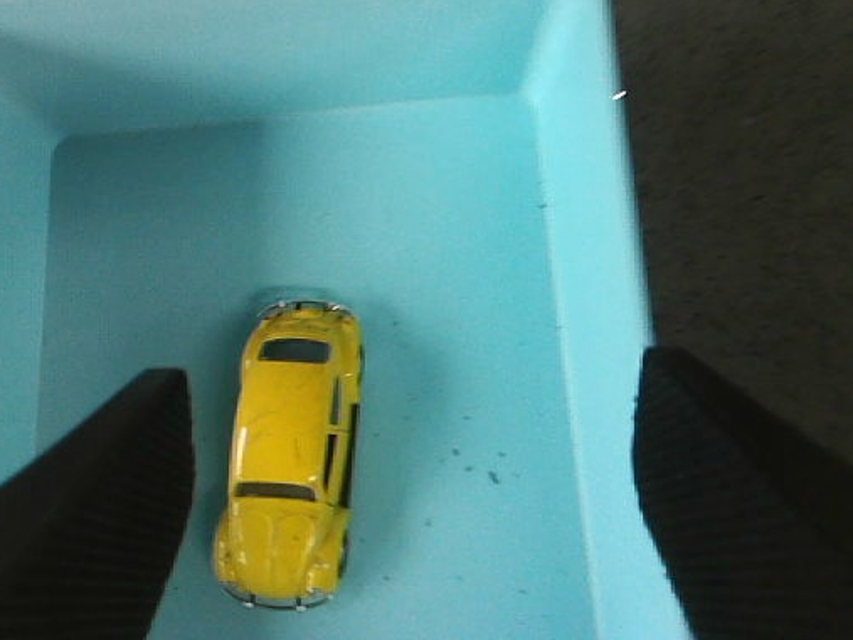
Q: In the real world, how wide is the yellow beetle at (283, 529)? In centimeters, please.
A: Close to 4.3 centimeters.
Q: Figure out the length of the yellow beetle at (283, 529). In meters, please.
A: It comes to about 0.111 meters.
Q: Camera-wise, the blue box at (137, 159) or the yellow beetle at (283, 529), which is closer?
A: The yellow beetle.
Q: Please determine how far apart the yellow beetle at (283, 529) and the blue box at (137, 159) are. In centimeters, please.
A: approx 18.1 centimeters
